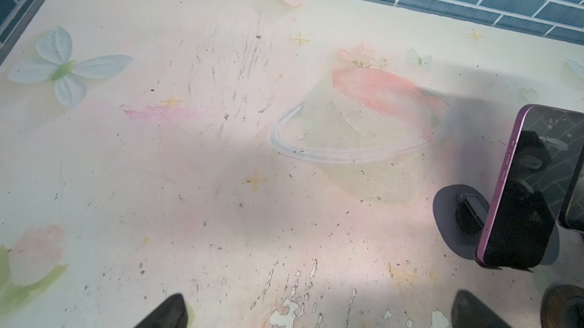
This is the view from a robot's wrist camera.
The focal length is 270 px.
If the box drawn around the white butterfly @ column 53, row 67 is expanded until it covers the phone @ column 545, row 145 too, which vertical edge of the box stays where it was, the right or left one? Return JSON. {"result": "left"}
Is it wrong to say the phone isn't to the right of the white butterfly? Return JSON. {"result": "yes"}
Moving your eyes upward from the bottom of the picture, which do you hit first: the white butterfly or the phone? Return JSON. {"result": "the phone"}
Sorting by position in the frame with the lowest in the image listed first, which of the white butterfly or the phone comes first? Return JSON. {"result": "the phone"}
